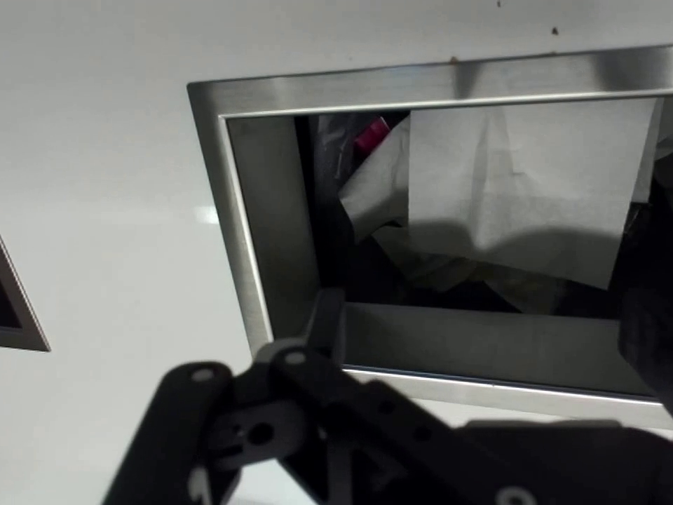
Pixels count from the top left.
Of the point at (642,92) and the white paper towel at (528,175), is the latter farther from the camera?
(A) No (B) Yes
(B)
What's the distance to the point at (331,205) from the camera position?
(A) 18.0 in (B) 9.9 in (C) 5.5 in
(A)
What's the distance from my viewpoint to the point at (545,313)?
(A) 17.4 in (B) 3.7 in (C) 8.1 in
(A)
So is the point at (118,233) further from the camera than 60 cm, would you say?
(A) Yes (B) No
(B)
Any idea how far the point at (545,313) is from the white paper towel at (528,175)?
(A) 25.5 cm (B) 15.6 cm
(B)
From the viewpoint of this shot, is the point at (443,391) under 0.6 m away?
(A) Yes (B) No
(A)
